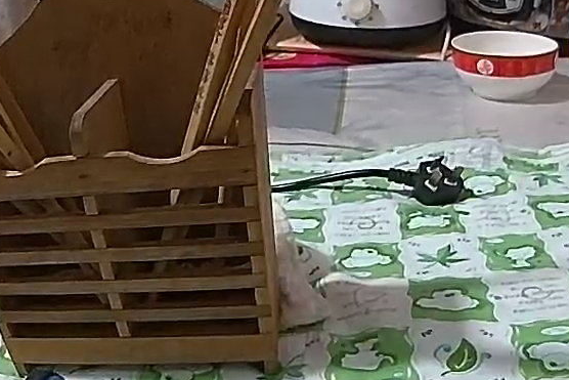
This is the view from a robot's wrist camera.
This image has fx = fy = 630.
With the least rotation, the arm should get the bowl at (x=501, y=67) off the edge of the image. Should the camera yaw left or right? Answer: Left
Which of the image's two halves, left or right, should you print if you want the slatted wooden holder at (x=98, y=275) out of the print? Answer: Right
